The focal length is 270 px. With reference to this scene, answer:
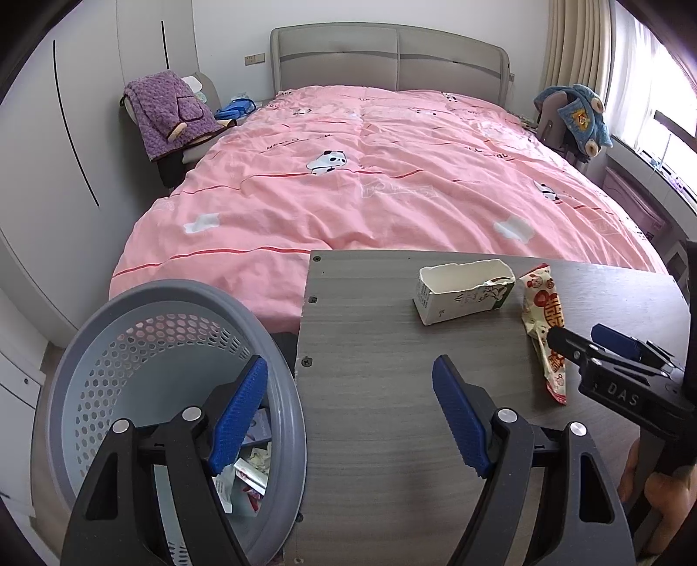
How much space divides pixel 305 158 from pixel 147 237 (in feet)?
1.321

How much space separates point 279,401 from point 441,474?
11.4 centimetres

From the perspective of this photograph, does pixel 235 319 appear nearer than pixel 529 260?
Yes

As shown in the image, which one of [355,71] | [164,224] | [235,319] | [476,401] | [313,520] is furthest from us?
[355,71]

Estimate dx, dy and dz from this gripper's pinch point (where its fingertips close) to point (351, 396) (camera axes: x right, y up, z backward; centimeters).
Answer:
(0.1, -3.3, -4.4)

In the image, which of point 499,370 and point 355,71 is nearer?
point 499,370

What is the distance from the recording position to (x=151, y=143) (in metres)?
0.816

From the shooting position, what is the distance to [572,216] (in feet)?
1.472

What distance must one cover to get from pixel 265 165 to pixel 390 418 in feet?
1.991

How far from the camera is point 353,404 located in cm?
17.2

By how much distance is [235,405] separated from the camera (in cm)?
8.2

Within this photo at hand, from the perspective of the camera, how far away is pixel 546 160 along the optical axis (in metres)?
0.772

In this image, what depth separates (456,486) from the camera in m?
0.131

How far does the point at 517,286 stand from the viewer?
233mm

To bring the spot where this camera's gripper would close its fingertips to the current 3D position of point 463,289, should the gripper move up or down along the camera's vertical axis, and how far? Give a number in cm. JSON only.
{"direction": "up", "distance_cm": 4.0}

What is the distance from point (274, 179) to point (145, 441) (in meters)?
0.530

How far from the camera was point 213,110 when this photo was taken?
1.294 meters

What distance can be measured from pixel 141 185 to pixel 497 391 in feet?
5.672

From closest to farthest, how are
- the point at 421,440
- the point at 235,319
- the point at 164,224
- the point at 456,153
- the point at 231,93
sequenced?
the point at 421,440 < the point at 235,319 < the point at 164,224 < the point at 456,153 < the point at 231,93

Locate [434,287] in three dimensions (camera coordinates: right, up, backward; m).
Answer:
(0.061, 0.007, -0.185)

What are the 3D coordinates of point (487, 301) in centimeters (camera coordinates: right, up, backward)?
(11.5, -0.4, -20.4)

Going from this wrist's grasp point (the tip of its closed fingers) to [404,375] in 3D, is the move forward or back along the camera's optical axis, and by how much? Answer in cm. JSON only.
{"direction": "forward", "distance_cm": 5.3}

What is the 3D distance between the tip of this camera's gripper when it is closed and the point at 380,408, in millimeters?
60

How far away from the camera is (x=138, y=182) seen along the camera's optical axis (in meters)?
1.046

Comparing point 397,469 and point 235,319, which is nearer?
point 397,469

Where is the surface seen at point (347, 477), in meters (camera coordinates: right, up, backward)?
(-0.002, -0.112, -0.140)

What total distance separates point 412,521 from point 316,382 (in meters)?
0.119
